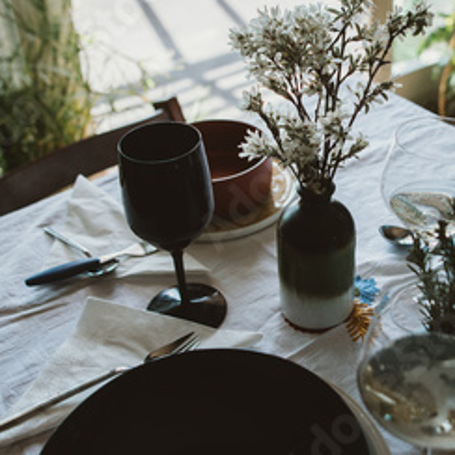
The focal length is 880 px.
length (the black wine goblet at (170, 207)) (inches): 7
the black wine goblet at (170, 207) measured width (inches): 3
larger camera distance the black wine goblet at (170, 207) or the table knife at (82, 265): table knife
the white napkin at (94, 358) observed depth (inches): 30
